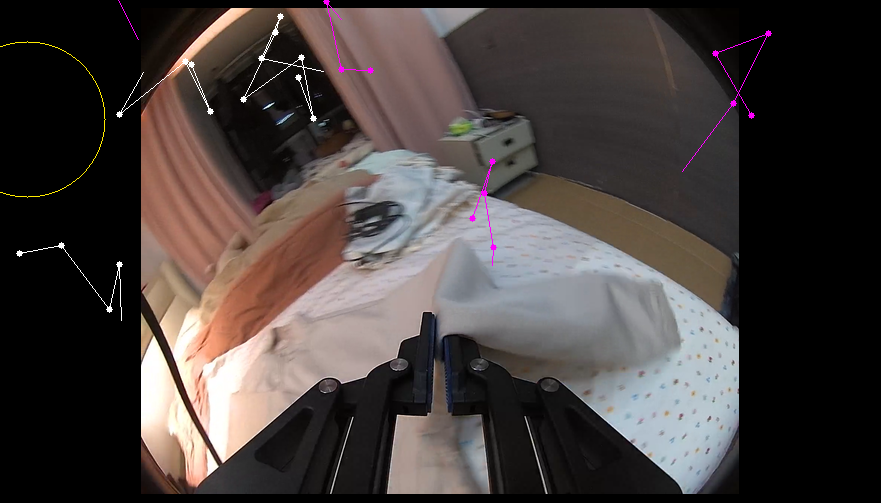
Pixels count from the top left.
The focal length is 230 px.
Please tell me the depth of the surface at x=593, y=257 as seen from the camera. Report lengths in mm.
about 300 mm
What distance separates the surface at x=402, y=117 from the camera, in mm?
about 1310 mm
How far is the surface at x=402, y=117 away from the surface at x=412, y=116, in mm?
about 71 mm
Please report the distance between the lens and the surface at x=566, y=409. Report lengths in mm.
about 51 mm
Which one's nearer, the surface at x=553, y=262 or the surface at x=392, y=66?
the surface at x=553, y=262
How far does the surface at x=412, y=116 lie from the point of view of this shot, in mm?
about 1335 mm
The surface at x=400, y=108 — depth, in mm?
about 1279 mm
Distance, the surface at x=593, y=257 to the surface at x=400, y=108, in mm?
about 1463 mm
